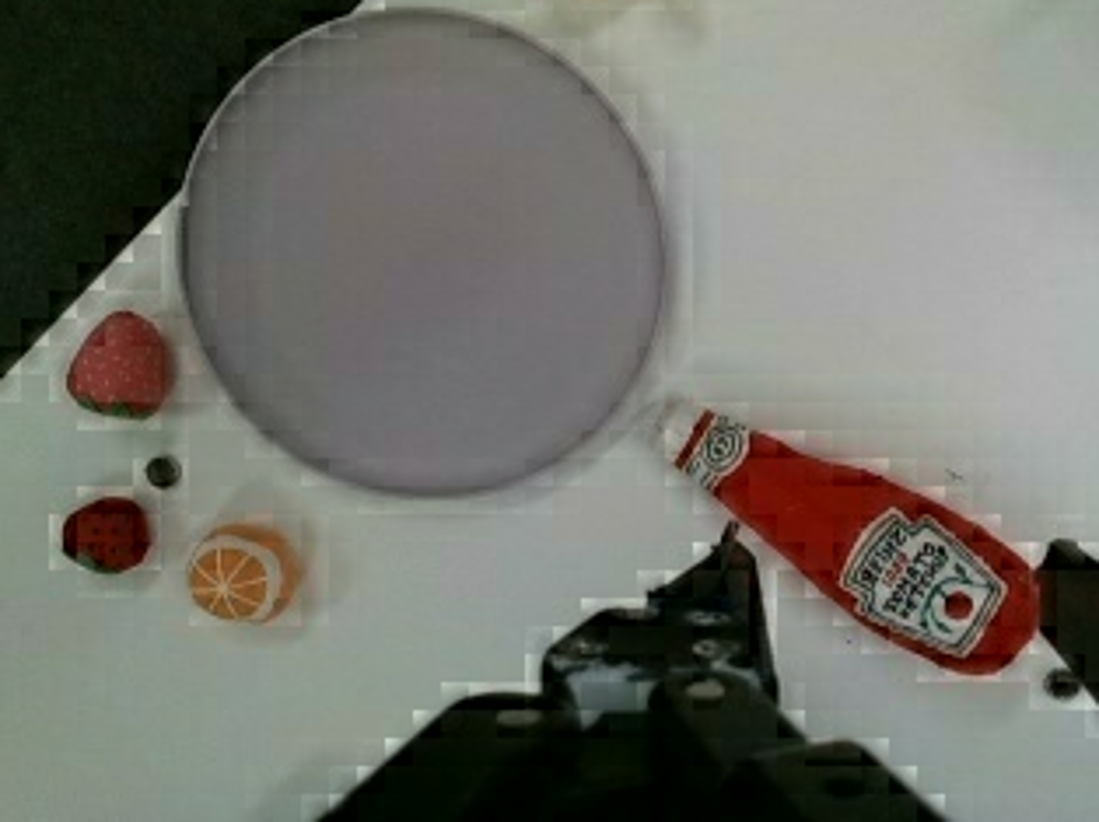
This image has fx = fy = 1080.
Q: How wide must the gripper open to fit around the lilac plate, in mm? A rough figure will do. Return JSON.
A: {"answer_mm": 245}
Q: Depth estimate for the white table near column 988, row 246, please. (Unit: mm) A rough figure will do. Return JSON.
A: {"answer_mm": 568}
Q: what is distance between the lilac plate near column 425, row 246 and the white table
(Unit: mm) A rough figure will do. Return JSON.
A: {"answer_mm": 291}
